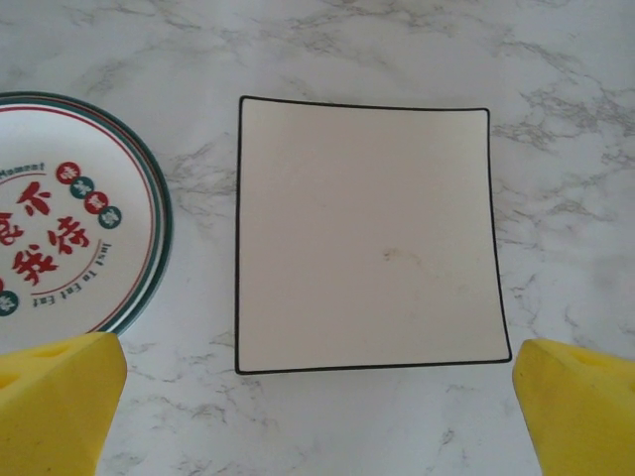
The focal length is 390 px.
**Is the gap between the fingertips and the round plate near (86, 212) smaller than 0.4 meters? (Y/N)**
Y

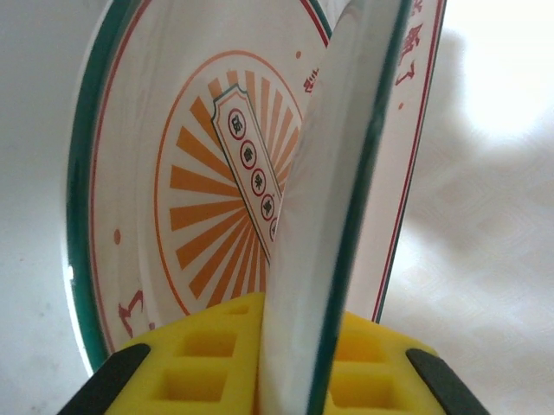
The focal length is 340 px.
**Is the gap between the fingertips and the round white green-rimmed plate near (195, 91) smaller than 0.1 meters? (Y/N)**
Y

